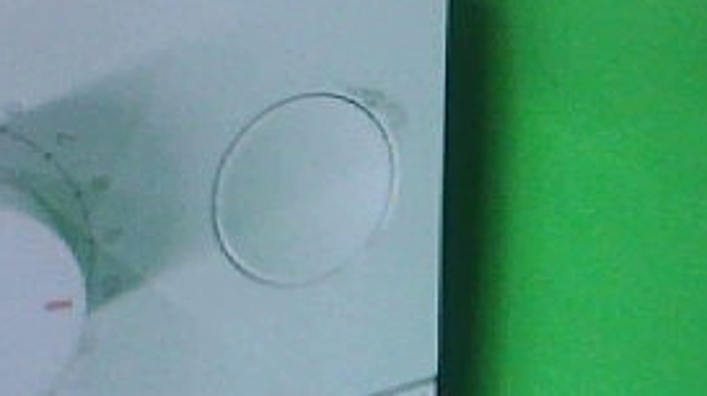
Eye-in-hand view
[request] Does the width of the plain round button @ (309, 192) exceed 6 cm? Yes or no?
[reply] no
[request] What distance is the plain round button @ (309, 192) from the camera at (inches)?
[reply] 8.8
